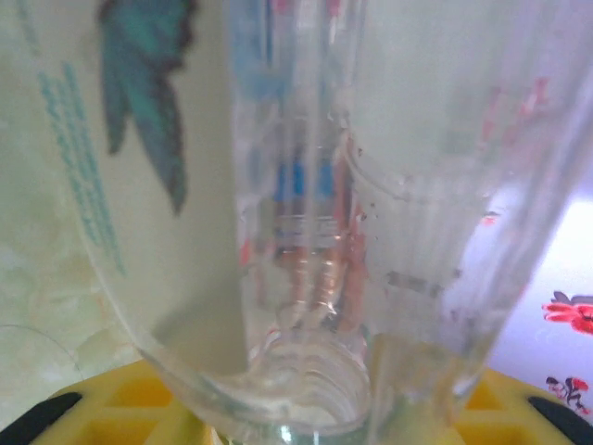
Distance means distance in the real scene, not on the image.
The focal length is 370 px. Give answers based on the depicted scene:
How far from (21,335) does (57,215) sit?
0.162 ft

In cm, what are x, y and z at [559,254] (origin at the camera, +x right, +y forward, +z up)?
(38.4, 52.7, -4.7)

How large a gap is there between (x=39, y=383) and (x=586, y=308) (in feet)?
2.253

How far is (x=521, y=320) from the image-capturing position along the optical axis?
63.3 centimetres

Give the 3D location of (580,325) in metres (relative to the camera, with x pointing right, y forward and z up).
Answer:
(0.453, 0.575, -0.165)

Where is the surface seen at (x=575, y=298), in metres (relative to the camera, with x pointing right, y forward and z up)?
(0.428, 0.552, -0.116)

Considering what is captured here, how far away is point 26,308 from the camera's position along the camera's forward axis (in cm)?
14.3

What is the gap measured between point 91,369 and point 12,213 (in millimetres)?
80

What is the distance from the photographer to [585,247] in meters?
0.502

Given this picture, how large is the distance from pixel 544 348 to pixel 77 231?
75.6 centimetres

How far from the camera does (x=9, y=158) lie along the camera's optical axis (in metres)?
0.132

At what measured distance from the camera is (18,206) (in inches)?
5.35

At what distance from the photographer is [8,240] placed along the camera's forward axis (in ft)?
0.444

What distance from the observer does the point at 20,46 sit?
0.425 feet

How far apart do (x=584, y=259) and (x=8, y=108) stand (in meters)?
0.644

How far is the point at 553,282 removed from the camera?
0.557 m

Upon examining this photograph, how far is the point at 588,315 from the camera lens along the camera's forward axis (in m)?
0.558
